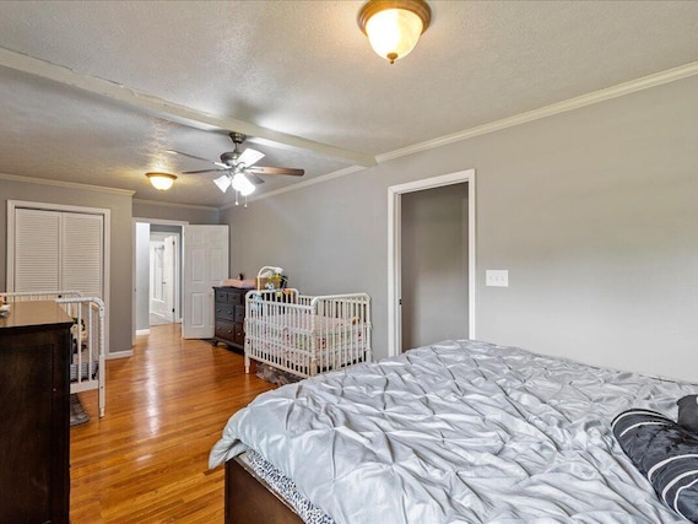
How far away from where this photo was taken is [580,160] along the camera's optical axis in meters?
2.33

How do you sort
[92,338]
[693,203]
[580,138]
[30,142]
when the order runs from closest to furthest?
[693,203]
[580,138]
[30,142]
[92,338]

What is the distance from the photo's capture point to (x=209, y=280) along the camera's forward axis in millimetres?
5995

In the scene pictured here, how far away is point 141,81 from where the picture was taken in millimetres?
2012

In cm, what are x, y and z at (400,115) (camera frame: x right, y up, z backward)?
(37, 105, -256)

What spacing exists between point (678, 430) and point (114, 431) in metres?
3.27

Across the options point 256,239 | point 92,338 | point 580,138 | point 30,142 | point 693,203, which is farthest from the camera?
point 256,239

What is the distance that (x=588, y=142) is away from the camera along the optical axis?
7.53 ft

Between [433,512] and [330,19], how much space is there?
1775 millimetres

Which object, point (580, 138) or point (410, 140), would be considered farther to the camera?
point (410, 140)

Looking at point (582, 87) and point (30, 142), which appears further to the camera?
point (30, 142)

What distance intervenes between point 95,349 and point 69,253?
1833 mm

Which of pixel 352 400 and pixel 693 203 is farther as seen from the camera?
pixel 693 203

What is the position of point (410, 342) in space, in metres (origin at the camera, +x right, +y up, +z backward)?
(0.76, -1.00, -4.40)

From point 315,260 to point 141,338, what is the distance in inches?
152

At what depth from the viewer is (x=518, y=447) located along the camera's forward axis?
1056 mm

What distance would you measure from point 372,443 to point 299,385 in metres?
0.56

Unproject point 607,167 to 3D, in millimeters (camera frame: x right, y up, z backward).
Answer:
(1604, 584, -2225)

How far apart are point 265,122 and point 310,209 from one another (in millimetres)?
1863

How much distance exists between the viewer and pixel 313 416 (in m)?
1.23

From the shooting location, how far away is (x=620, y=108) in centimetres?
218

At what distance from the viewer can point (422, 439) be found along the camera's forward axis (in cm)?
110

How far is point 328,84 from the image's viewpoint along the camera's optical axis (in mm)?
2079
